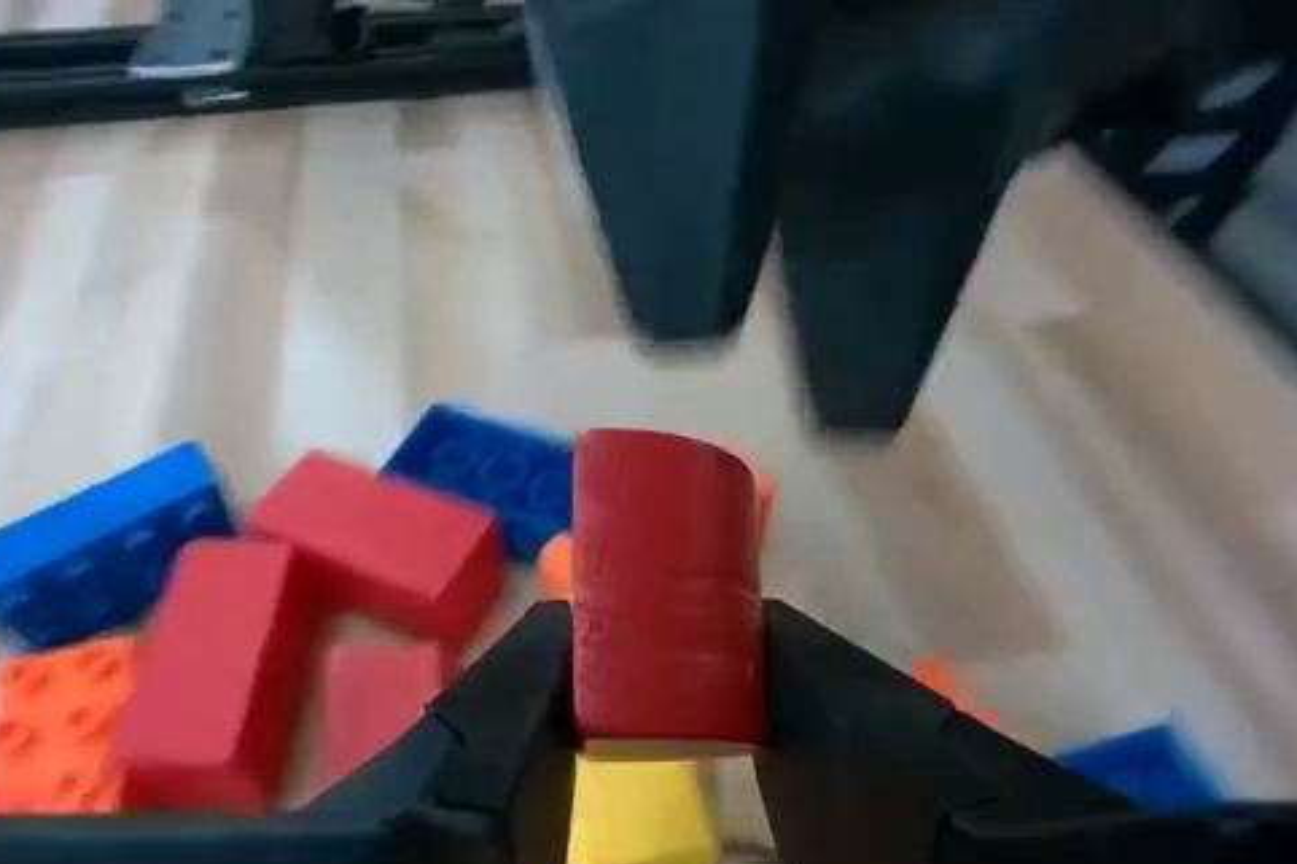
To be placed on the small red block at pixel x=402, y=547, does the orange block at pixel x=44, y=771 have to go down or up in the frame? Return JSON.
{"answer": "up"}
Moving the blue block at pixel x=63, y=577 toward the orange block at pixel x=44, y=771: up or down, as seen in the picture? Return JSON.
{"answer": "down"}
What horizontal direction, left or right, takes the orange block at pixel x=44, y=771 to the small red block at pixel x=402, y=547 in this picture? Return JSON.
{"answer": "right"}
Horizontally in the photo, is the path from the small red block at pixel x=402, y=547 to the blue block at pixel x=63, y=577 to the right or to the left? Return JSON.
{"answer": "left"}
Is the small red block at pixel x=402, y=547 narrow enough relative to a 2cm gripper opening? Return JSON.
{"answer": false}
